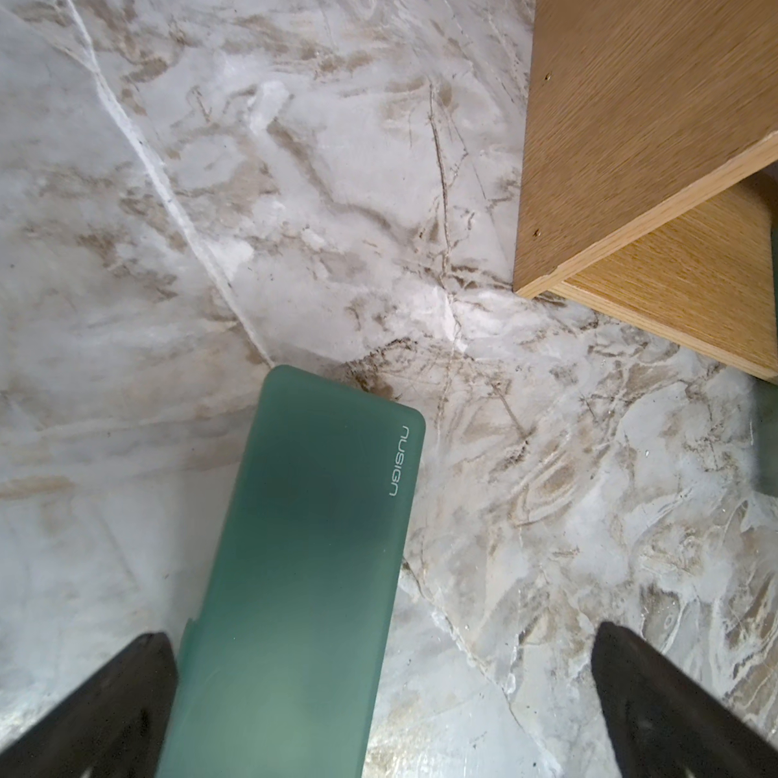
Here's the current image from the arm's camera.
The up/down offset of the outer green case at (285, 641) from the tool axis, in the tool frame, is 4.2 centimeters down.
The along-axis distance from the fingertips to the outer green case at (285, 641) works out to 3.3 centimeters.
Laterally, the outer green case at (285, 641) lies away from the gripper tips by 3.3 centimeters to the left.
